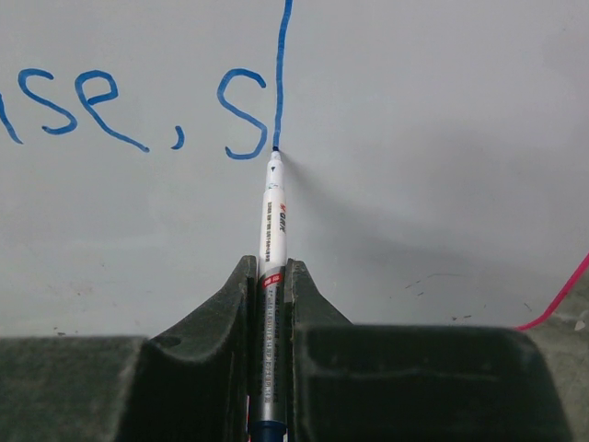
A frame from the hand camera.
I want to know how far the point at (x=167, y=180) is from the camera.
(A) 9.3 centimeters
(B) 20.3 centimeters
(B) 20.3 centimeters
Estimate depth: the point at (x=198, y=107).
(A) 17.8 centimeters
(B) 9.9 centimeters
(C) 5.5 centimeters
(A) 17.8 centimeters
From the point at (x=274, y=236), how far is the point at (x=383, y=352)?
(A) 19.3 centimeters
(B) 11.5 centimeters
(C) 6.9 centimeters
(B) 11.5 centimeters
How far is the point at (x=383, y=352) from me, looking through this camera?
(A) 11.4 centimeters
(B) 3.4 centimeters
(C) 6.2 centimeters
(B) 3.4 centimeters
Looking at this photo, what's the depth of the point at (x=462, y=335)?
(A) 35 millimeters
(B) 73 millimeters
(A) 35 millimeters
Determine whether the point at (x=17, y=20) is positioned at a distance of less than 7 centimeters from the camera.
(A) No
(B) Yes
(A) No
